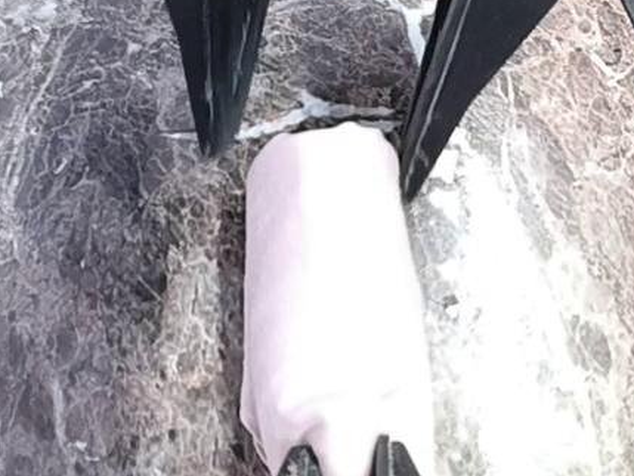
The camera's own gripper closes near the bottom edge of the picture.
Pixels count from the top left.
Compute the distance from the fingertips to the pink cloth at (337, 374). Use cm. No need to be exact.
2 cm.
